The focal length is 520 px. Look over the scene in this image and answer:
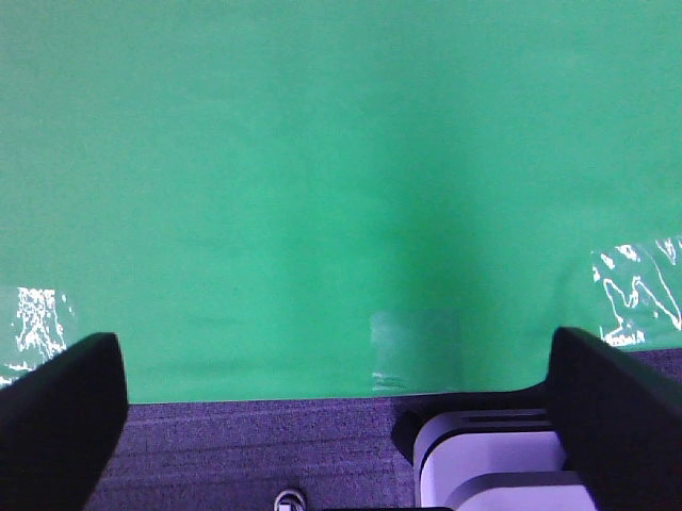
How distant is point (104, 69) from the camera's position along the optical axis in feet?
1.299

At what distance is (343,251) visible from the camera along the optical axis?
37.8cm

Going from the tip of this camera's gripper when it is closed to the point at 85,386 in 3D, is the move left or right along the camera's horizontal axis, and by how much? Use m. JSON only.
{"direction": "left", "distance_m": 0.049}

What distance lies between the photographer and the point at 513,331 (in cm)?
36.7

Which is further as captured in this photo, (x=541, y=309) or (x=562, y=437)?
(x=541, y=309)

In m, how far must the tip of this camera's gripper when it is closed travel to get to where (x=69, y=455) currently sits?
0.055

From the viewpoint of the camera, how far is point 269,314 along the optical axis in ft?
1.238

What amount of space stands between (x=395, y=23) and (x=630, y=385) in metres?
0.345

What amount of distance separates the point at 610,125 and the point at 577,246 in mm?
89

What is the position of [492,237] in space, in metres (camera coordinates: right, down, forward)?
(0.109, 0.004, 0.373)

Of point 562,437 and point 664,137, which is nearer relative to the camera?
point 562,437

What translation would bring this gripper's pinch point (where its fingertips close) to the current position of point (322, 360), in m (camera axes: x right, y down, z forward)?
(-0.012, 0.059, 0.252)

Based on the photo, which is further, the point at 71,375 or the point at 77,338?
the point at 77,338

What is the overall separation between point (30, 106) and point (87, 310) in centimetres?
15.8

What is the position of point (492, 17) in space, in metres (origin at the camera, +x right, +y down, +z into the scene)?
(0.111, -0.155, 0.383)

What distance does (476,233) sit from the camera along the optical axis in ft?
1.226

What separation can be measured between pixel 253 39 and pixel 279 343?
0.223m

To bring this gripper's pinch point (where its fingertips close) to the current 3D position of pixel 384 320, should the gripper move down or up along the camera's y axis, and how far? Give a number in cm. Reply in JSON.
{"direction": "down", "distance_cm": 3.1}

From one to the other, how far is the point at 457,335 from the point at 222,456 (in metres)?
0.615

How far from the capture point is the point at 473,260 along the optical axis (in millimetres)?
372

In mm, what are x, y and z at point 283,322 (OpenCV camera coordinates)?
(-39, 64, 376)

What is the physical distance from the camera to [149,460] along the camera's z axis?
2.805ft

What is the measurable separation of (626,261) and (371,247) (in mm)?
175

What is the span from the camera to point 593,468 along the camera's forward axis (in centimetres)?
10.5

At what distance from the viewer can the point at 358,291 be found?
14.76 inches
